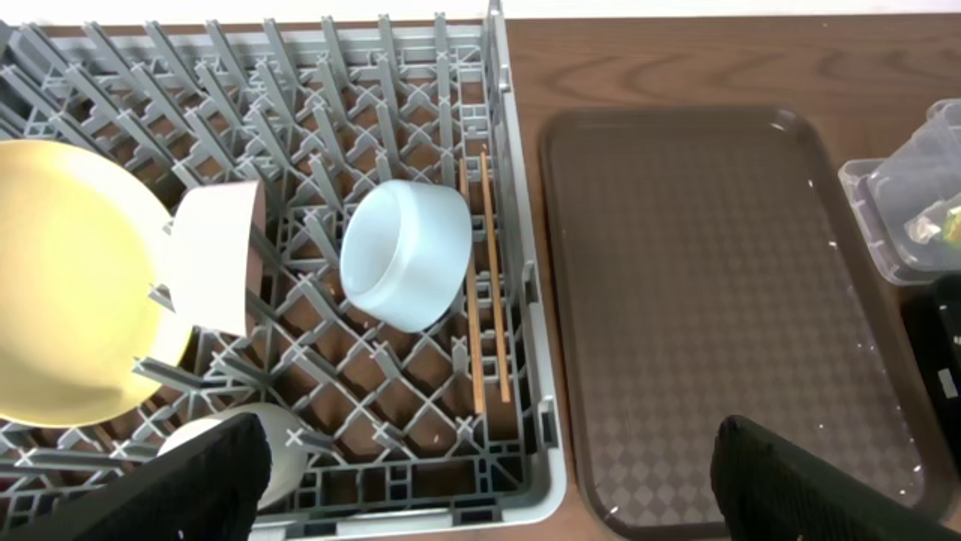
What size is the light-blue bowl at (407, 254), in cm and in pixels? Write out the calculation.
Physical size: about 10.3 cm
Edge pixels: (387, 323), (422, 183)
Size in the image = sqrt((422 - 387)^2 + (323 - 183)^2) = 144 px
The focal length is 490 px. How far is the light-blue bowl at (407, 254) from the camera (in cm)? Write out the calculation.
Distance from the camera = focal length * physical size / size in the image = 490 * 10.3 / 144 = 35.0 cm
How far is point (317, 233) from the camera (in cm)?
38.0
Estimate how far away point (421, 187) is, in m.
0.35
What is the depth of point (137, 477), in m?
0.07
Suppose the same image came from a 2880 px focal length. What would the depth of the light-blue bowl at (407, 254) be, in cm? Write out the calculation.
Distance from the camera = focal length * physical size / size in the image = 2880 * 10.3 / 144 = 206.0 cm
